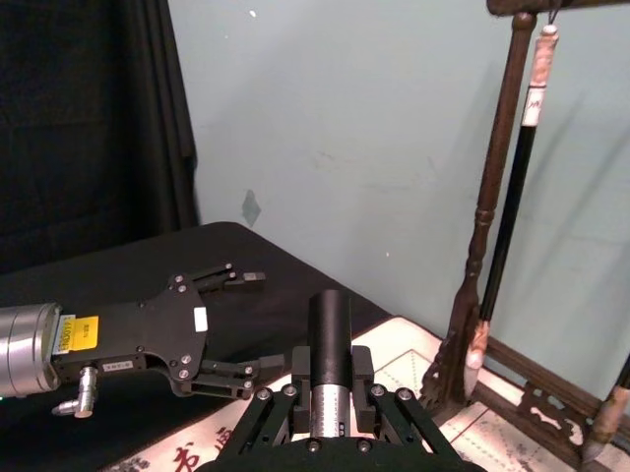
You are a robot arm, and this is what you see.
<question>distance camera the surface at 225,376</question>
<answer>About 26.1 cm</answer>
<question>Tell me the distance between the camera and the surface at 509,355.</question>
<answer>About 28.6 cm</answer>
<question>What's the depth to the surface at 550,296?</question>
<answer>About 36.1 cm</answer>
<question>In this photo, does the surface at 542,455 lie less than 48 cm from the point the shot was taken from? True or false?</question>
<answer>True</answer>
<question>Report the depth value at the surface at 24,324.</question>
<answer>About 24.1 cm</answer>
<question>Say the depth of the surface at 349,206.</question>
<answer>About 54.0 cm</answer>
